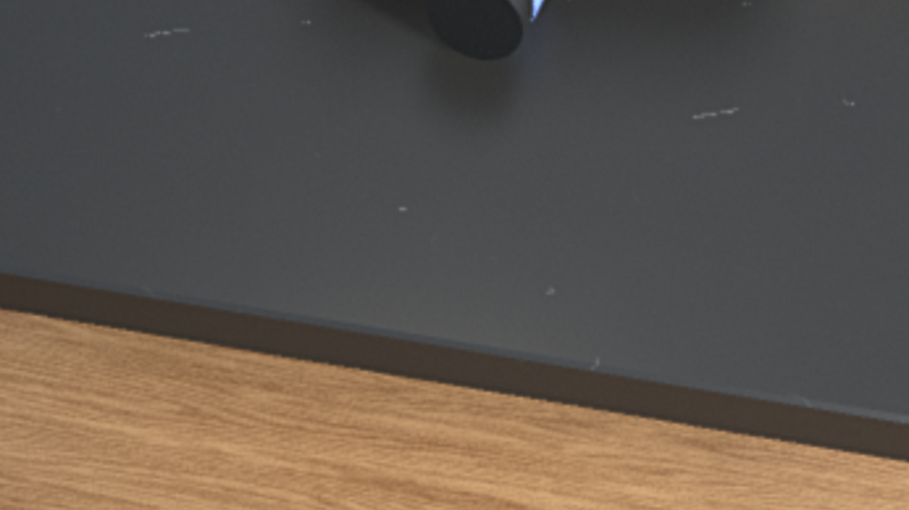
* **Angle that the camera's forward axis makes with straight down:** 37°
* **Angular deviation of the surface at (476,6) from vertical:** 0°
